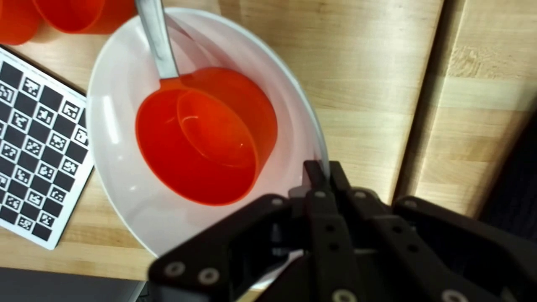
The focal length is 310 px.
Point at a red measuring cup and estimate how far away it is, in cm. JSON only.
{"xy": [207, 126], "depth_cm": 22.1}
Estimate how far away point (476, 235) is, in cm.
10.2
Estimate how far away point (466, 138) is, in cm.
29.4
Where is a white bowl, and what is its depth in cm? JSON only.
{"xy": [165, 218], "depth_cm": 23.9}
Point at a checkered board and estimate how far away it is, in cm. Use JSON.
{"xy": [45, 158], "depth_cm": 33.2}
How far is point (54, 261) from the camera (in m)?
0.390
